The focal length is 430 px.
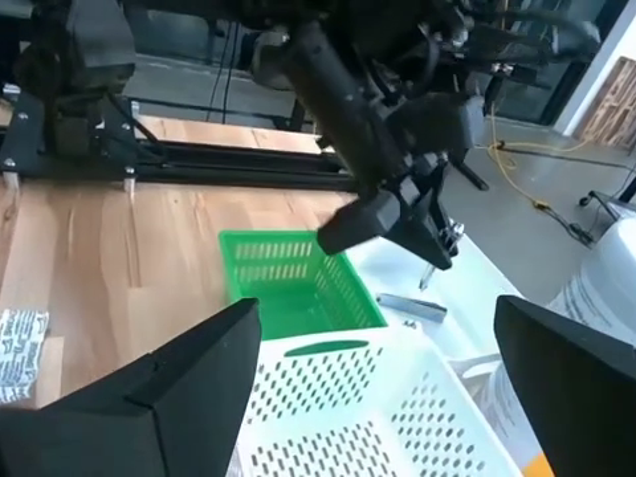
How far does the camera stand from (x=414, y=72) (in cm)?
27.8

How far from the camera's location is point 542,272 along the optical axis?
7.622ft

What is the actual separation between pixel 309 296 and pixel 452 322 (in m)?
0.16

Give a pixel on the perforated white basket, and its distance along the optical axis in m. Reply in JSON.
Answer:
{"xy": [350, 411], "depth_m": 0.334}

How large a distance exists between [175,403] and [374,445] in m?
0.29

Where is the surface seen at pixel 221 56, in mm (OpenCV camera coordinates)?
(-711, -1359, 3229)

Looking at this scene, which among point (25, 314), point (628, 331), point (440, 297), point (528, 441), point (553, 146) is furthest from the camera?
point (553, 146)

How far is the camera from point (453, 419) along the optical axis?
27.8cm

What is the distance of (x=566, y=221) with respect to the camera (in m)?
2.98

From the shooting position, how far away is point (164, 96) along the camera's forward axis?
108.41 inches

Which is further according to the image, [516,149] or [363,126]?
[516,149]

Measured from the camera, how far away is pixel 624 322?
0.21 metres

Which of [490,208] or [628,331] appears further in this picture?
[490,208]

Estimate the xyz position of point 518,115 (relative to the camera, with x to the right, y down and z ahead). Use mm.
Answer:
(2081, -1270, 4300)

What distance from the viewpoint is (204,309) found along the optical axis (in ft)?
1.27

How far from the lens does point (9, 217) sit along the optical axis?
1.355 ft

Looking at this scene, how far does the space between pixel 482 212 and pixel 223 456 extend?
2864 mm

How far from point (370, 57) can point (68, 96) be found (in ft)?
1.05
